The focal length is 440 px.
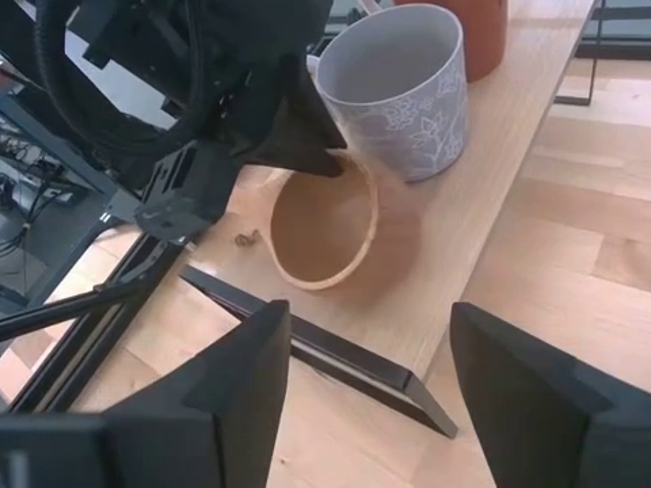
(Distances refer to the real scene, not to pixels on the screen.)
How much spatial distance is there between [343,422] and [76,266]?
1.785ft

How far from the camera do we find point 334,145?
0.279 metres

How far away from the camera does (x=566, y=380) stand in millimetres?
66

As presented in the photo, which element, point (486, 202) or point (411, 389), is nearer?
point (411, 389)

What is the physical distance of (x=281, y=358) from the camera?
88 mm

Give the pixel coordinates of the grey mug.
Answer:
(400, 88)

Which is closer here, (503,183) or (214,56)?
(214,56)

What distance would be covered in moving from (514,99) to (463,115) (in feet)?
0.209

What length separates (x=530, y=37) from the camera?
0.377 m

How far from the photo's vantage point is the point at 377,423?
0.404m

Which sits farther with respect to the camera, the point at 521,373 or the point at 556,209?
the point at 556,209

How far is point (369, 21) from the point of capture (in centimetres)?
32.6

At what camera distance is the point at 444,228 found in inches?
12.18

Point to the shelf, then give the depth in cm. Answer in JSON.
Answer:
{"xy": [487, 204], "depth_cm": 30.6}

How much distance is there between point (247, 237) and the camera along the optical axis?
0.380m

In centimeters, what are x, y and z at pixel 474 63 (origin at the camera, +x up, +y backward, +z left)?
(15.0, -36.1, -12.3)

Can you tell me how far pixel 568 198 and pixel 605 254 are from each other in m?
0.072

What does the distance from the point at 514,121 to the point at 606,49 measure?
11.75 inches

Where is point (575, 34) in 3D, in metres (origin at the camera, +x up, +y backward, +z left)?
(0.174, -0.358, -0.208)
